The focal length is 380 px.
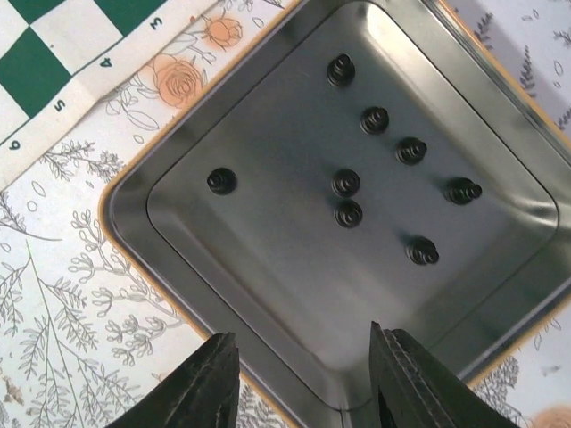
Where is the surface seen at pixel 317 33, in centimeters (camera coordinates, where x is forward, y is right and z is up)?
(21.4, 1.8, 10.1)

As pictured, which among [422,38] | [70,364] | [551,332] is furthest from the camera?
[70,364]

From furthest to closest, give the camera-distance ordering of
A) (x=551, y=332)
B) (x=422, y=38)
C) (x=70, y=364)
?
(x=70, y=364), (x=551, y=332), (x=422, y=38)

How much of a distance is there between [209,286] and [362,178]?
0.359 feet

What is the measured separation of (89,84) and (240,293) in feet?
0.49

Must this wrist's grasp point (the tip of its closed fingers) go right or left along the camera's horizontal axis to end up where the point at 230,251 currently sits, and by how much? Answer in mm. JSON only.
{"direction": "left", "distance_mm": 39}

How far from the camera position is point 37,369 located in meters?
0.24

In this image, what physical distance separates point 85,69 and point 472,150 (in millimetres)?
227

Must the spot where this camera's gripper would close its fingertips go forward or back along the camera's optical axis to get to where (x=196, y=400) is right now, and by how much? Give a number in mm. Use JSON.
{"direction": "back", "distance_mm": 29}

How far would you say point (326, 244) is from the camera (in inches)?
8.76

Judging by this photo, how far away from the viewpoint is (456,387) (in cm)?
6.2

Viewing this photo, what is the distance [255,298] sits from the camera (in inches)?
8.94

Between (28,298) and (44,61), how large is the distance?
0.14 m

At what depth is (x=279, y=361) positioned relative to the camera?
22.5cm

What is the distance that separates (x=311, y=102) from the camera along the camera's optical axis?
0.22m

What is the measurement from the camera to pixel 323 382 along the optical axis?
228 mm

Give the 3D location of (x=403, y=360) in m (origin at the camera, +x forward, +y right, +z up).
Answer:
(0.074, 0.023, -0.029)

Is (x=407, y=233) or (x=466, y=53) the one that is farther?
(x=407, y=233)

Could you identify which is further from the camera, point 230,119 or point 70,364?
point 70,364

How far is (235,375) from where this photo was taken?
3.68 inches

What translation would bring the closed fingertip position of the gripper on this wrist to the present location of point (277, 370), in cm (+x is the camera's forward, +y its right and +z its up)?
(11.5, -1.1, -5.1)

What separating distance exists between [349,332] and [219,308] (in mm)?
77

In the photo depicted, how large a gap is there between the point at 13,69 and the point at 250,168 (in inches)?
5.90

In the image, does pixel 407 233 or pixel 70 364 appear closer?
pixel 407 233

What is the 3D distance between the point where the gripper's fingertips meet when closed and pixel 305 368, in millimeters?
145

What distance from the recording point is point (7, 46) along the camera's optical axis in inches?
9.02

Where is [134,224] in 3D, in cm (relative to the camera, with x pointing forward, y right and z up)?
(19.6, -7.5, -0.5)
